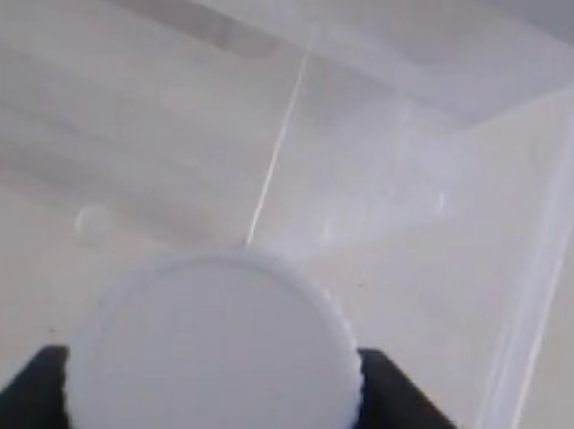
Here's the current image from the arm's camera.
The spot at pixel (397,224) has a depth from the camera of 367 millimetres.
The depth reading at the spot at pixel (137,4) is 335 millimetres.
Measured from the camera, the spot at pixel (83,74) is 323 millimetres away.
